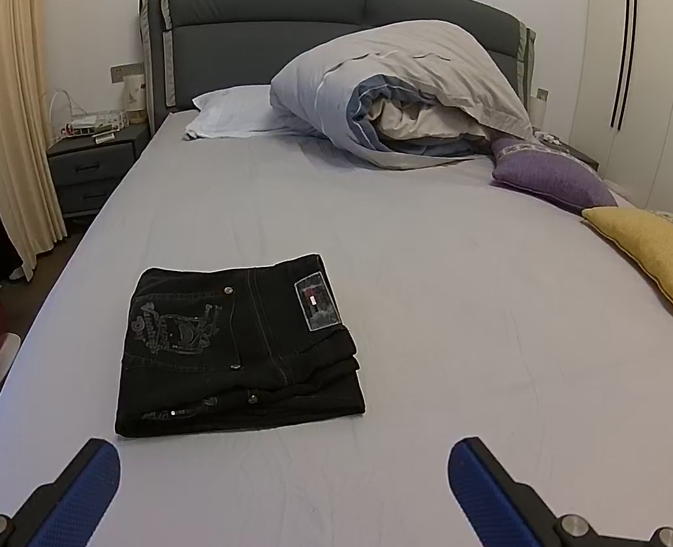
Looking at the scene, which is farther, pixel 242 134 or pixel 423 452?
pixel 242 134

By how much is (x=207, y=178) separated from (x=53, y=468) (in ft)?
3.06

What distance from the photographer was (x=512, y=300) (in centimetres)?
72.8

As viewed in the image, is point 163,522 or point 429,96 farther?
point 429,96

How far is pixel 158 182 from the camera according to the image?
1.13m

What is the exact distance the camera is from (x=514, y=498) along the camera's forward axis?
0.08m

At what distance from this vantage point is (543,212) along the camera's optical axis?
1115mm

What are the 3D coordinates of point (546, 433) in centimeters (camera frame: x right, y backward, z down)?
(29.9, -47.6, 20.9)

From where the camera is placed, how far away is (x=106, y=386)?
0.50 m

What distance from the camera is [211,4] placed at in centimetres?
164.6

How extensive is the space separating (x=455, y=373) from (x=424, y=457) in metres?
0.16

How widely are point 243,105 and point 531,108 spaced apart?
182.9 cm

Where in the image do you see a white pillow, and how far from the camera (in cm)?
[232, 111], 159.5 cm

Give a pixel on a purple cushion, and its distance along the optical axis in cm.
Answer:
[549, 177], 116.7 cm

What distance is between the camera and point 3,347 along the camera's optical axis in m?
1.28

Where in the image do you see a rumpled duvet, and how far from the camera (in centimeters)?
(406, 92), 123.6 centimeters

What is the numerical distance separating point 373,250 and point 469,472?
29.68 inches

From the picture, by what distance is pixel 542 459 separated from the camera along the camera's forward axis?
1.452ft

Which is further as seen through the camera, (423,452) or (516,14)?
(516,14)

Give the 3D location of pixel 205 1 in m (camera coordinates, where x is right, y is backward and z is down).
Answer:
(-0.592, -1.629, -1.400)
